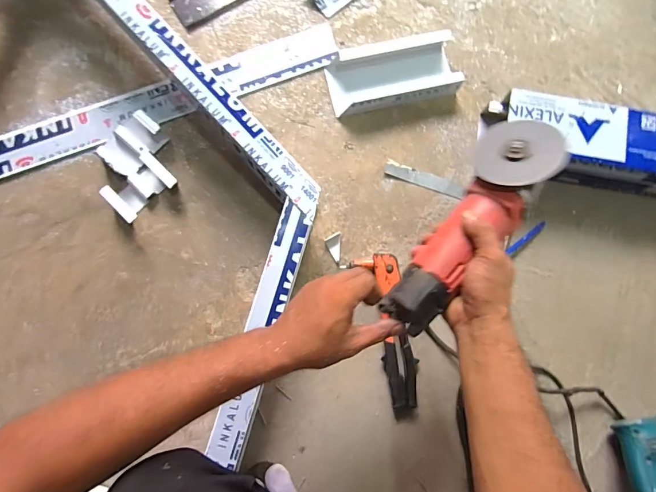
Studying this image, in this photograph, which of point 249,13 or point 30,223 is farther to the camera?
point 249,13

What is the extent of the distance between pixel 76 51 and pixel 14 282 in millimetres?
436

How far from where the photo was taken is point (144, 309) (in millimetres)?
652

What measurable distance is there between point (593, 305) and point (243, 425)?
613 mm

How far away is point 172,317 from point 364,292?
0.392 metres

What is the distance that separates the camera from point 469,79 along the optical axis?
0.725 meters

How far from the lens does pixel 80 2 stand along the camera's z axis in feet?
2.429

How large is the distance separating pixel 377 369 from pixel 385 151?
38.6 centimetres

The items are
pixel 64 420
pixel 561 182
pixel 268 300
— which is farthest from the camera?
pixel 561 182

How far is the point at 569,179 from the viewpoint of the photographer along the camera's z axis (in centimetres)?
69.5

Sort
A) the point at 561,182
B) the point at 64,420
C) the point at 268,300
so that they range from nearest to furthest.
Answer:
the point at 64,420 < the point at 268,300 < the point at 561,182

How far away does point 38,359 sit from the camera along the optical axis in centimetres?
64.5

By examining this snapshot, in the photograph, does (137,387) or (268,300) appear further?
(268,300)

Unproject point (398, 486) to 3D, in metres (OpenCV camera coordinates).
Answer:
(0.114, 0.388, 0.621)

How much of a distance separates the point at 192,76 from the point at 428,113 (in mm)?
409

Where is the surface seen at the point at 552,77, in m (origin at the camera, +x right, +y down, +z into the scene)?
(0.428, -0.321, 0.729)

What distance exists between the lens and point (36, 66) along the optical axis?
2.369ft

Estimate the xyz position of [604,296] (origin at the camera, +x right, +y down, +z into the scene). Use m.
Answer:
(0.486, 0.088, 0.670)

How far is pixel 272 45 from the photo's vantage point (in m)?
0.738

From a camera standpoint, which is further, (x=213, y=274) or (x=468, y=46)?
(x=468, y=46)

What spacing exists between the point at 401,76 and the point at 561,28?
1.091 ft

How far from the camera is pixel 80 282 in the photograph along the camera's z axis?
65.7 cm

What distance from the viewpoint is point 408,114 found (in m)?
0.711
